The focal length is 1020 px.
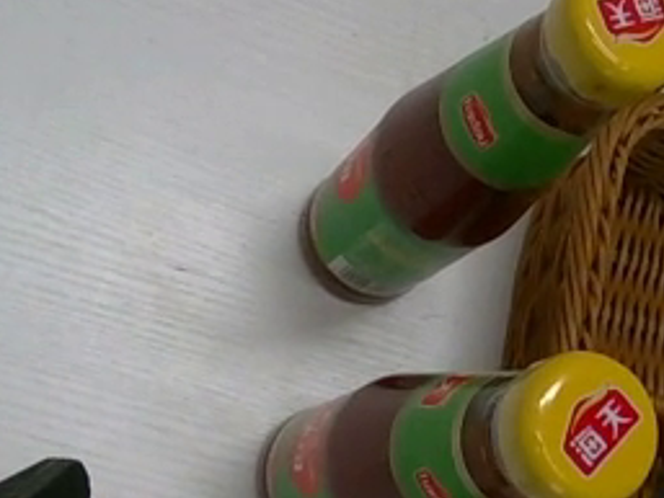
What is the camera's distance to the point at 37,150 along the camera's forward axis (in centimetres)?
37.7

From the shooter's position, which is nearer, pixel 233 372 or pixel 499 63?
pixel 499 63

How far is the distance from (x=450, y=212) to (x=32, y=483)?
18.4cm

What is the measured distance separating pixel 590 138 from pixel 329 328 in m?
0.161

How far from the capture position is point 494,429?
21.2 cm

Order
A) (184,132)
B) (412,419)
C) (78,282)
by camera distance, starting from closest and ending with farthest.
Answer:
(412,419) → (78,282) → (184,132)

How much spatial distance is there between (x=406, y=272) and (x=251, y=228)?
74 mm

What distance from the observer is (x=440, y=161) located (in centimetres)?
28.7

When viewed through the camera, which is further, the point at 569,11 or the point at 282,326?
the point at 282,326

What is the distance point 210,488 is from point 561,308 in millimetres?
141

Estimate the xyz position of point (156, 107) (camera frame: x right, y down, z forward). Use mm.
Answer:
(-65, -52, 394)

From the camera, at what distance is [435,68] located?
1.430 ft

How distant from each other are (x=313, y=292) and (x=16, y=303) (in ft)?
0.353

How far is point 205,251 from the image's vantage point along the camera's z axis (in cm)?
38.5

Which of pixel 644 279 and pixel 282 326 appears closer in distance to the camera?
pixel 282 326

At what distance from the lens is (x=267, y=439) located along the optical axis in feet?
1.223

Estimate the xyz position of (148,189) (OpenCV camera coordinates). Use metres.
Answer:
(-0.067, -0.021, 0.385)

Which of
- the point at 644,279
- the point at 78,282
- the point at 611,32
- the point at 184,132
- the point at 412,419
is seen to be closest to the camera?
the point at 611,32

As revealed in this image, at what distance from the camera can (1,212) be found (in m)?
0.367

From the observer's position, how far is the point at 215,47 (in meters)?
0.407

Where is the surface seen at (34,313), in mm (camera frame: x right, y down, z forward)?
(-103, 23, 361)

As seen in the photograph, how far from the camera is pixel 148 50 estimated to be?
399 millimetres

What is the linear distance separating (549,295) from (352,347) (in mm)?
78
